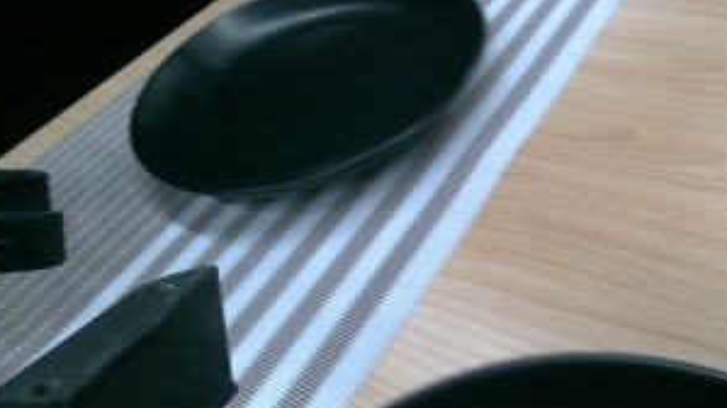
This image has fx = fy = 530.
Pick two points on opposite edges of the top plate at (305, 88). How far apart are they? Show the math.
Physical size: about 20.2 cm
Edge pixels: (134, 150), (479, 17)
Size in the image = sqrt((479 - 134)^2 + (150 - 17)^2) = 370 px
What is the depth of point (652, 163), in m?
0.237
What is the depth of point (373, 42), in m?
0.336
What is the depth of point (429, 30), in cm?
32.3
